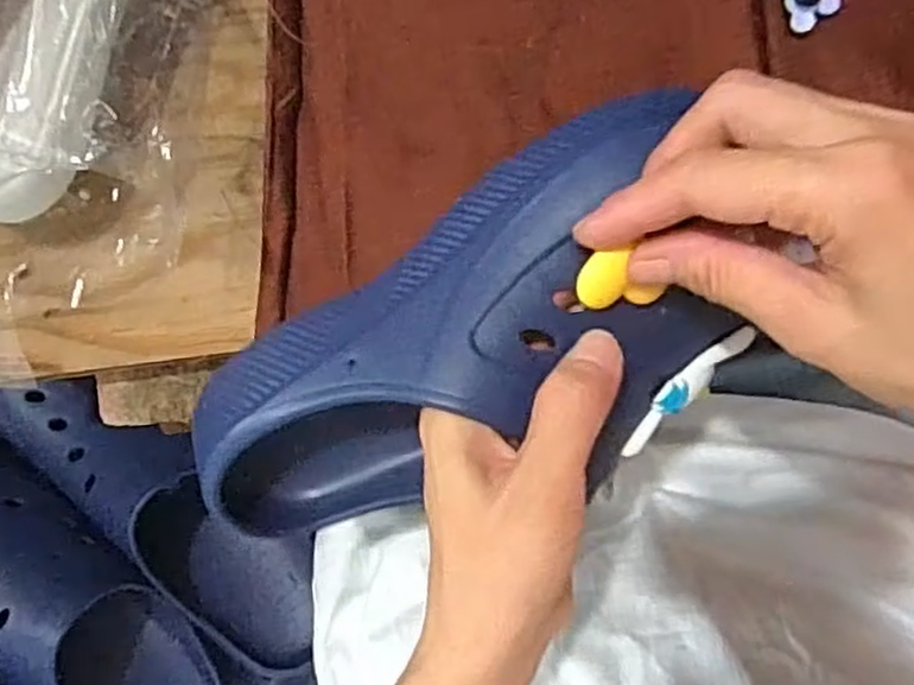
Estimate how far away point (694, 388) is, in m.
0.30
